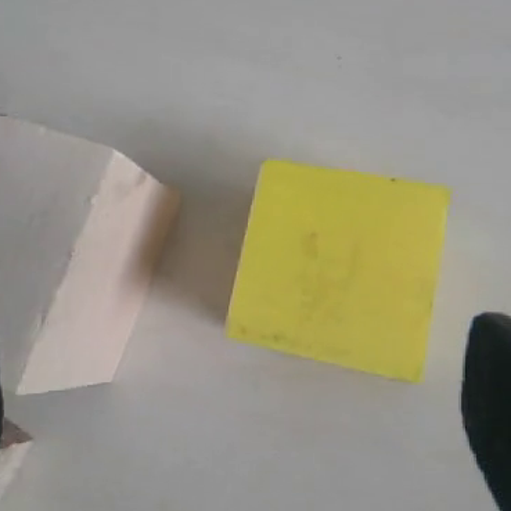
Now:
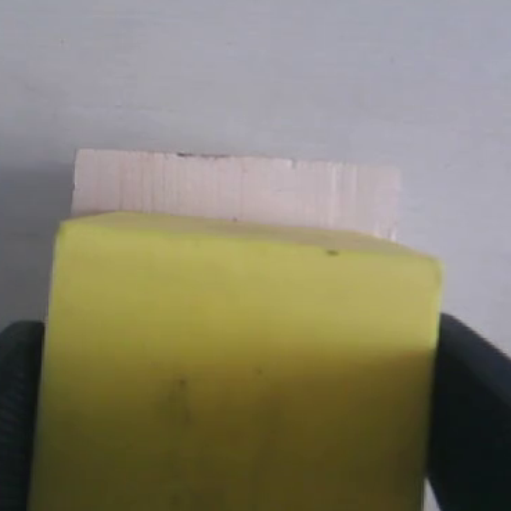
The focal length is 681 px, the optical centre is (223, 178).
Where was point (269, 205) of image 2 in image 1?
[16, 154]
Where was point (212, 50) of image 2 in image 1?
[113, 76]
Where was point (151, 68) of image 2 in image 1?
[66, 79]
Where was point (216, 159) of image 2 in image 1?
out of view
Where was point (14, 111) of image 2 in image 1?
out of view
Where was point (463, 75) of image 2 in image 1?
[296, 139]
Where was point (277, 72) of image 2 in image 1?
[154, 103]
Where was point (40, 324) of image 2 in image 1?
on the gripper
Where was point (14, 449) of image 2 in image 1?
on the gripper
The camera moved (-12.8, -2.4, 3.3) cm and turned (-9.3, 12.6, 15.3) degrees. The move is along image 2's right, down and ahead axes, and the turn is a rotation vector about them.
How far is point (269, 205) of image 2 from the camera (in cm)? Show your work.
Same point in image 1: (16, 154)
Lens distortion: small
Corrected for the turn = (16, 154) rotated by (9.3, -12.6, -15.3) degrees = (-179, 119)
Parallax in x = -179 - 269 = -448 px
Pixels from centre = -179 - 223 = -402 px
Depth = (focal length · move right - pixels from centre · move ahead) / parallax = (681 · (-12.8) - (-402) · 3.3) / (-448) = (-8716.8 - (-1326.6)) / (-448) = -7390.2 / (-448) = 16.5 cm
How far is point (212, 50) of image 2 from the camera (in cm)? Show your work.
Same point in image 1: (113, 76)
Lens distortion: small
Corrected for the turn = (113, 76) rotated by (9.3, -12.6, -15.3) degrees = (-97, 7)
Parallax in x = -97 - 212 = -309 px
Pixels from centre = -97 - 223 = -320 px
Depth = (focal length · move right - pixels from centre · move ahead) / parallax = (681 · (-12.8) - (-320) · 3.3) / (-309) = (-8716.8 - (-1056)) / (-309) = -7660.8 / (-309) = 24.8 cm
